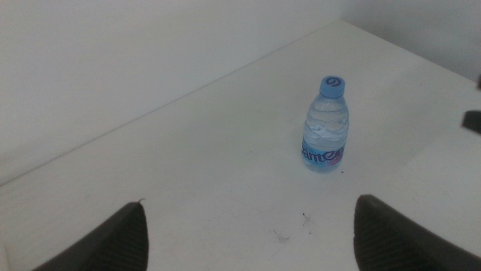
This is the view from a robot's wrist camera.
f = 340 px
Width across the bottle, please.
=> 2.3 inches
